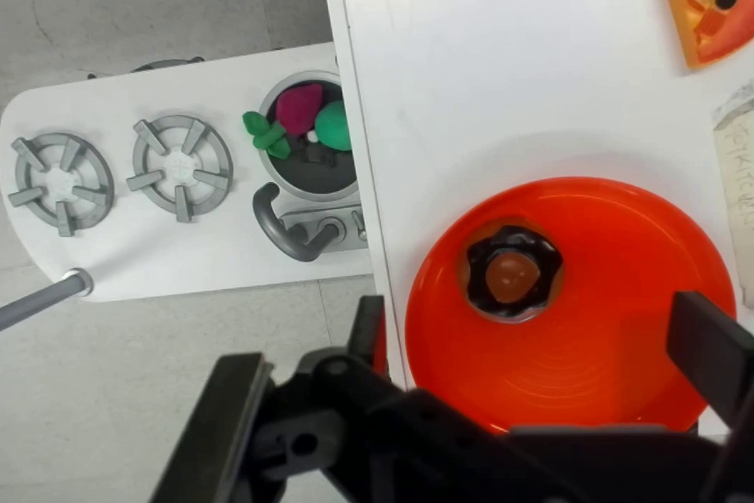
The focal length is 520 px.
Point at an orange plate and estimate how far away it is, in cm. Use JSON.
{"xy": [573, 367], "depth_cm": 32.7}
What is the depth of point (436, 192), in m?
0.307
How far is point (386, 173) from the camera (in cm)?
30.7
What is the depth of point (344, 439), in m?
0.114
